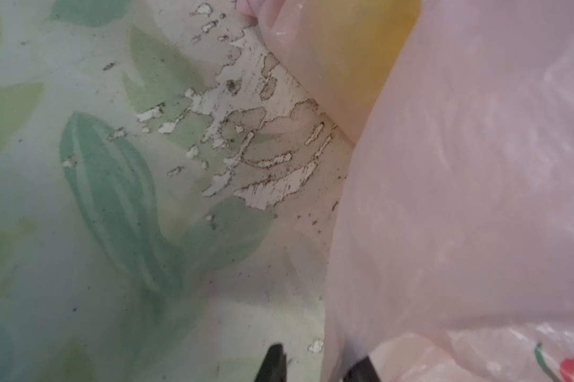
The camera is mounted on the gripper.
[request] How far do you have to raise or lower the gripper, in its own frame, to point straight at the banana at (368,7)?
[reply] up 0.076 m
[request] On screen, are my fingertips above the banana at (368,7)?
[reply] no
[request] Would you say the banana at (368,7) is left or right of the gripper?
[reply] right
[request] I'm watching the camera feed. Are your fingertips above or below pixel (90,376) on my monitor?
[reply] above
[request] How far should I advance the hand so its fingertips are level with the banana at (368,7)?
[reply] 0.053 m
